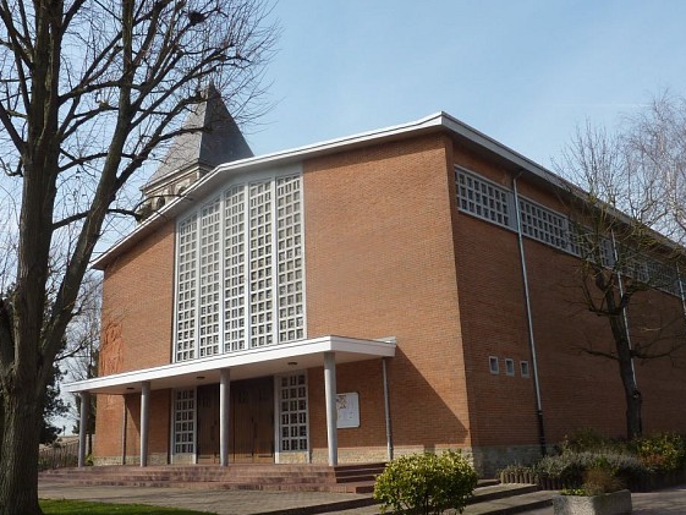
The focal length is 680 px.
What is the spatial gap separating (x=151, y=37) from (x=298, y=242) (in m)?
9.94

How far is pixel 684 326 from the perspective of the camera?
1081 inches

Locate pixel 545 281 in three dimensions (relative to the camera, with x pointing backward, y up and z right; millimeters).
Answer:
(-20341, -724, 5988)

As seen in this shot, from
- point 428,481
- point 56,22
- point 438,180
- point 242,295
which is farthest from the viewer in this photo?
point 242,295

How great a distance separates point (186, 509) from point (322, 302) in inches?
330

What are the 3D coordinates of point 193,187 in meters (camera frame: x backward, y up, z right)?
(-22.18, 2.29, -4.90)

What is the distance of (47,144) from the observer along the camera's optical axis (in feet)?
34.1

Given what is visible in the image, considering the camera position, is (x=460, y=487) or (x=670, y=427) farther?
(x=670, y=427)

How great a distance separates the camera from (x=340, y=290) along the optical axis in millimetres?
18660

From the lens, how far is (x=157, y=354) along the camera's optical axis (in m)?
23.3

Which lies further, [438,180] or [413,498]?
[438,180]

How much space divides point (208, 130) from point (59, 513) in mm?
6495

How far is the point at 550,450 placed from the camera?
1755cm

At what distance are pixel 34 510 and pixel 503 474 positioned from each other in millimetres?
10155

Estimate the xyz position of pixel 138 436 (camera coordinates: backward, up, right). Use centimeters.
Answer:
(-2385, -634, -726)

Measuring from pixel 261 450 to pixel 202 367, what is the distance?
334 cm

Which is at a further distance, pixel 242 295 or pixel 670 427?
pixel 670 427

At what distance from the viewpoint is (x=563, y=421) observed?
1883 centimetres

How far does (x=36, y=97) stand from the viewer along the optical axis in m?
10.2

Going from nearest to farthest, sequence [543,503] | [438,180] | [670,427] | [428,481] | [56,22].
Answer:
[428,481] → [56,22] → [543,503] → [438,180] → [670,427]

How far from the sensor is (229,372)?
722 inches

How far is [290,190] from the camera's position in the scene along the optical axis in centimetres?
2053

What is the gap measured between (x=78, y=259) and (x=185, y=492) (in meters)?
7.19
